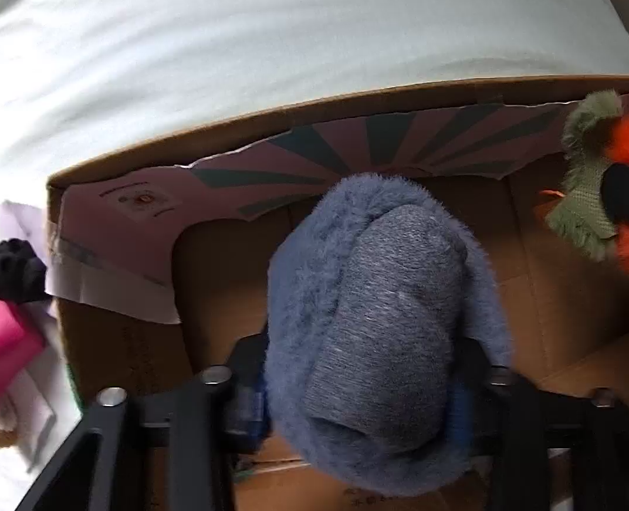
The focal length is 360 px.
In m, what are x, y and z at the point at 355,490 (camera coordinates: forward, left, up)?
(0.147, -0.015, -0.115)

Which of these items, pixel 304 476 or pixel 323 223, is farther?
pixel 304 476

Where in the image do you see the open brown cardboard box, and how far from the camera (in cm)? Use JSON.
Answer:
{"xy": [584, 292], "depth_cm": 18.5}

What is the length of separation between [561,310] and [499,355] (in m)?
0.142

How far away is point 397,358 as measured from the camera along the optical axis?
67mm

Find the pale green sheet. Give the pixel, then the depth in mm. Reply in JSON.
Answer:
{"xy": [267, 4], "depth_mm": 215}

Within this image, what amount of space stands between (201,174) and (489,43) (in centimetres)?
21.9

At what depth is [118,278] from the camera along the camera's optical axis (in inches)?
5.84

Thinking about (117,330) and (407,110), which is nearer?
(407,110)

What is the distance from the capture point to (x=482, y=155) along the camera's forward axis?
0.158m

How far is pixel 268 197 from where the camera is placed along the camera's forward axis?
6.81 inches

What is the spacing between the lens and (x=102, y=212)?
0.451ft

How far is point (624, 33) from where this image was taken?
192 mm

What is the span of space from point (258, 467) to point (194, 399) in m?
0.154

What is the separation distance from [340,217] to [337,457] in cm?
5.8

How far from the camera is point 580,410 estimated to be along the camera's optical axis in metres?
0.062

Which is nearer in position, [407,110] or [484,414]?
[484,414]

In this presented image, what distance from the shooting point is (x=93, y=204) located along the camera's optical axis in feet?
0.430

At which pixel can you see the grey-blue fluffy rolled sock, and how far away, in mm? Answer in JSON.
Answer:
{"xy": [379, 327], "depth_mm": 69}

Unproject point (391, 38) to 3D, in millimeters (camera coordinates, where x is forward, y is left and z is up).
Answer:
(209, -49, 147)
